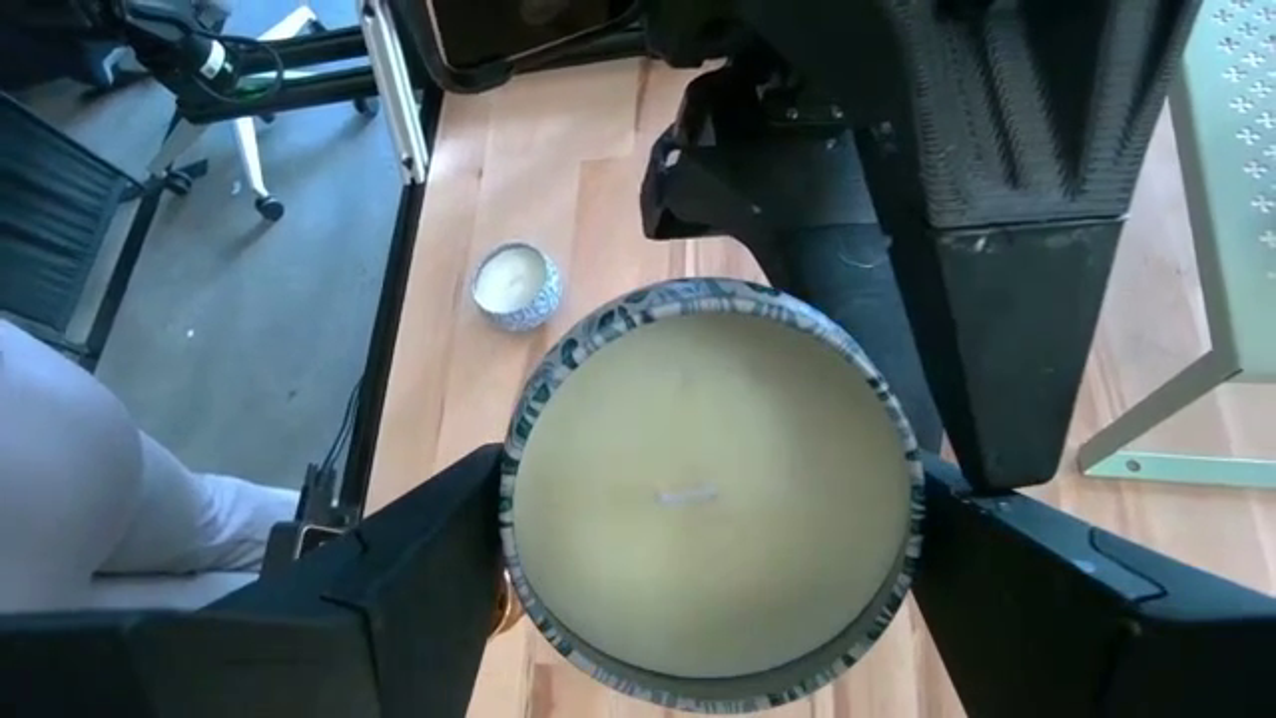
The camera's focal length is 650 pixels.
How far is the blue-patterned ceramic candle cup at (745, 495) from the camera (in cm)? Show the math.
Real size ≈ 5.9 cm
Opposite edges: (501, 495), (922, 495)
Apparent size = 922 - 501 = 421 px
Distance from the camera = focal length · real size / apparent size = 650 · 5.9 / 421 = 9.1 cm
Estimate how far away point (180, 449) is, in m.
1.596
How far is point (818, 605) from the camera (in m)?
0.096
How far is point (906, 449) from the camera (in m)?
0.089
